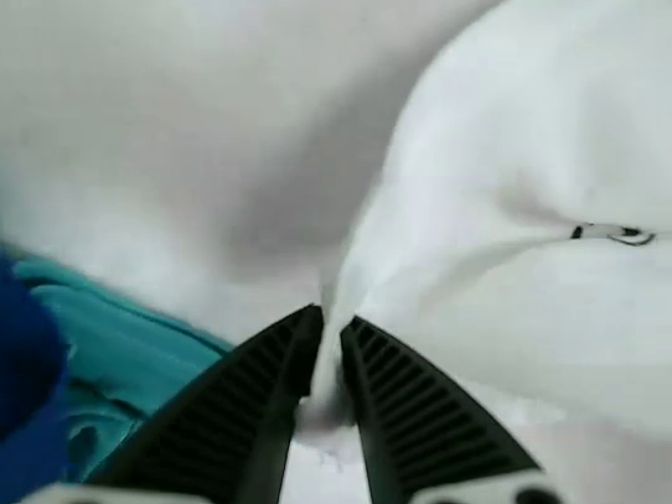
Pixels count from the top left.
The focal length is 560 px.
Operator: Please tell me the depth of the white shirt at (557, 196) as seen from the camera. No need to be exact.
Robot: 131 mm.
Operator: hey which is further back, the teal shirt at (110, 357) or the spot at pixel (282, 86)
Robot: The teal shirt at (110, 357).
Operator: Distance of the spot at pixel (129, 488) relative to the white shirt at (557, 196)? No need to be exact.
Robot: 107 mm.
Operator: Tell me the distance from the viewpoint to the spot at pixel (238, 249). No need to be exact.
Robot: 157 mm.
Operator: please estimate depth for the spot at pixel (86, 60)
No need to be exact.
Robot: 132 mm.
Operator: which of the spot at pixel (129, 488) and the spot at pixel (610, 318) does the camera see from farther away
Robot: The spot at pixel (610, 318).
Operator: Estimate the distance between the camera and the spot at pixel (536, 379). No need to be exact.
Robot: 156 mm.
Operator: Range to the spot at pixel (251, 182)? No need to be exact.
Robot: 147 mm.
